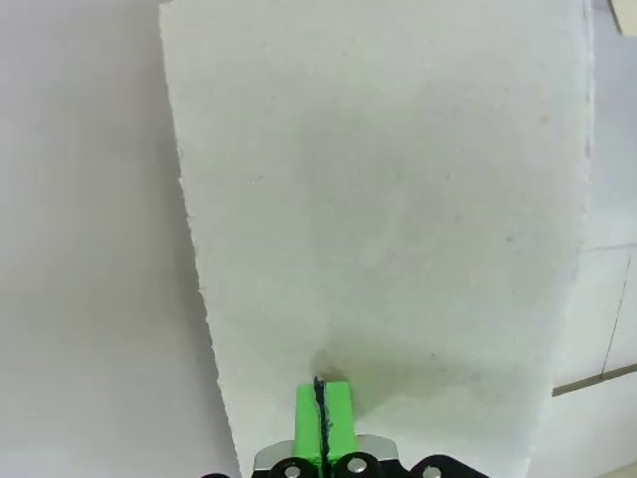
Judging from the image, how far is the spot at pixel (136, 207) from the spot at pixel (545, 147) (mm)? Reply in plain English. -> The distance from the spot at pixel (136, 207) to the spot at pixel (545, 147) is 164 mm.
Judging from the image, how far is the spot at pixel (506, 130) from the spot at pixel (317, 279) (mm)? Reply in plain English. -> The distance from the spot at pixel (506, 130) to the spot at pixel (317, 279) is 65 mm.
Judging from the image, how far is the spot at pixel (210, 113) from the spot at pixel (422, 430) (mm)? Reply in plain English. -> The distance from the spot at pixel (210, 113) to the spot at pixel (422, 430) is 117 mm.
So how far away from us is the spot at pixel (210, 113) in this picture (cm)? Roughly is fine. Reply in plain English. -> From where the picture was taken, the spot at pixel (210, 113) is about 12 cm away.
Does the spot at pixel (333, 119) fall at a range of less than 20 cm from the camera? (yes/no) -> Yes
